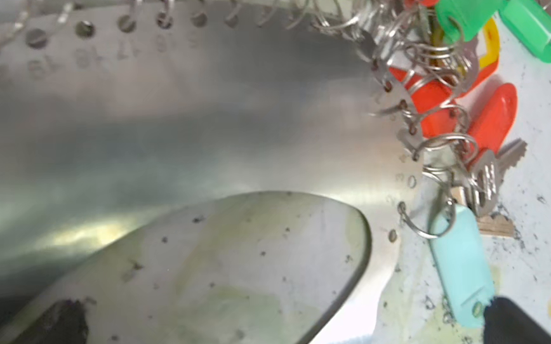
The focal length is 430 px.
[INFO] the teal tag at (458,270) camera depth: 0.177 meters
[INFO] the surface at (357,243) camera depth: 0.152 meters
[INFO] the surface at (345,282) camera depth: 0.151 meters
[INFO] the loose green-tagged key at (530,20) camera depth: 0.196 meters
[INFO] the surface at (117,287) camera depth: 0.112 meters
